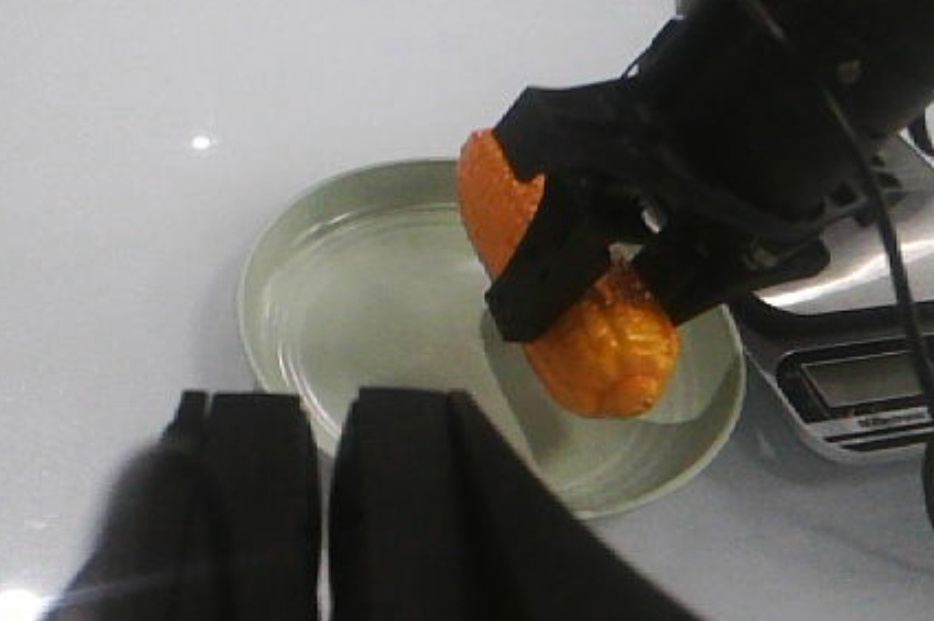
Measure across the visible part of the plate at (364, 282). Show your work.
Actual span: about 19.0 cm
Edges: (261, 237), (694, 473)
Span in pixels = sqrt((694 - 261)^2 + (473 - 237)^2) = 493 px
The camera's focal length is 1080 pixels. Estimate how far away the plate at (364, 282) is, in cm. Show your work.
Distance = focal length * actual span / span in pixels = 1080 * 19.0 / 493 = 41.6 cm
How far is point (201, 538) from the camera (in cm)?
8.7
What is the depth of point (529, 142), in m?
0.307
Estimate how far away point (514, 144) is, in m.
0.313
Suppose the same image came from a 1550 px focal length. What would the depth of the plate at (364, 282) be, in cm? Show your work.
Distance = focal length * actual span / span in pixels = 1550 * 19.0 / 493 = 59.7 cm
